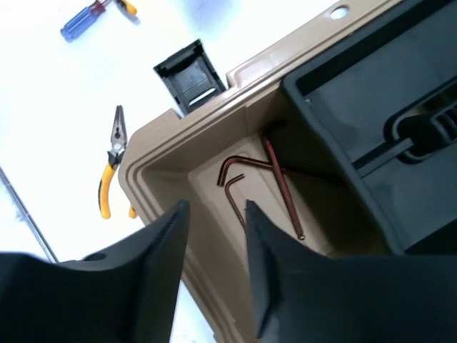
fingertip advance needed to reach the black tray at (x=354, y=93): 145 mm
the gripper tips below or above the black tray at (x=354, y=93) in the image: below
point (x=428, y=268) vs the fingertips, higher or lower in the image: lower
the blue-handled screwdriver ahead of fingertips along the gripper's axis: 339 mm
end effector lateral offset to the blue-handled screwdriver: left 222 mm
